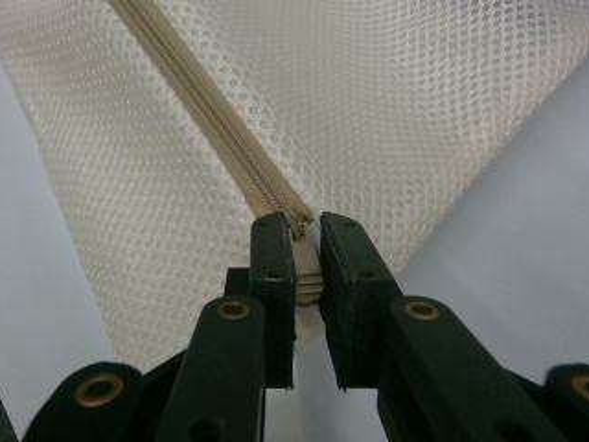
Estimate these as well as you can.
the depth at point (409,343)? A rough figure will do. approximately 6 cm
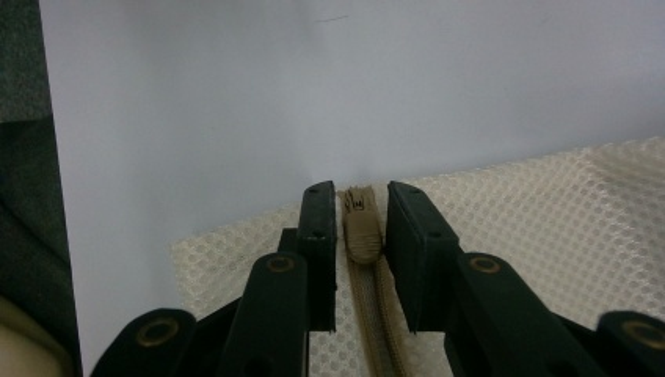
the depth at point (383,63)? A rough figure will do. approximately 14 cm
